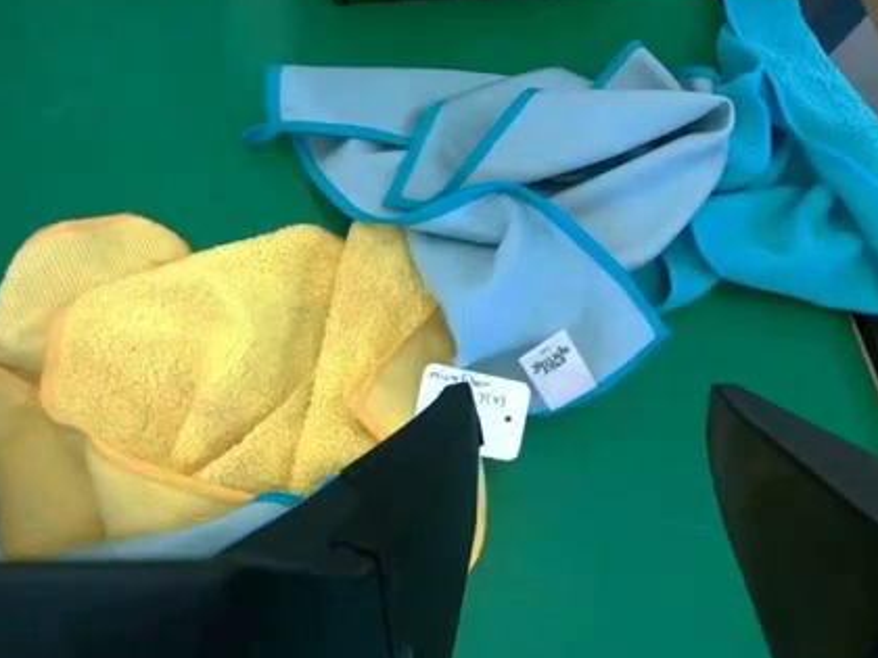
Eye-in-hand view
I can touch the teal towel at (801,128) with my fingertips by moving 149mm right, 20mm up and 305mm forward.
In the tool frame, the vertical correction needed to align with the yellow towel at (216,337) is 56mm down.
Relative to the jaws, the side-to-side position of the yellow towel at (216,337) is 143mm left.
